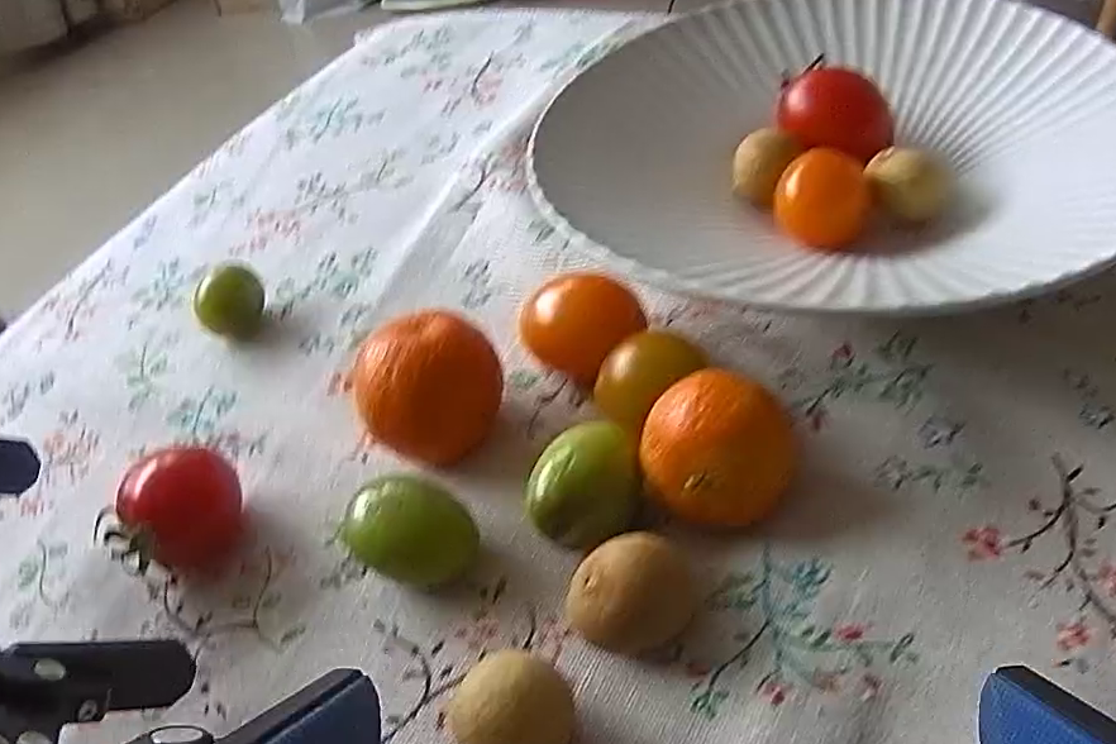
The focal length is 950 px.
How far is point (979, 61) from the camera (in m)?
0.321
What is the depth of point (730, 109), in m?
0.335
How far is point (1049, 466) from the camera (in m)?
0.233
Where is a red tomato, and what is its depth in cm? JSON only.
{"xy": [830, 108], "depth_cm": 29.8}
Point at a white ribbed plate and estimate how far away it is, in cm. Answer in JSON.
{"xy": [1063, 143], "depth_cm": 28.4}
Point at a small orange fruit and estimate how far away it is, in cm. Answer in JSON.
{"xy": [719, 451], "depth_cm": 21.5}
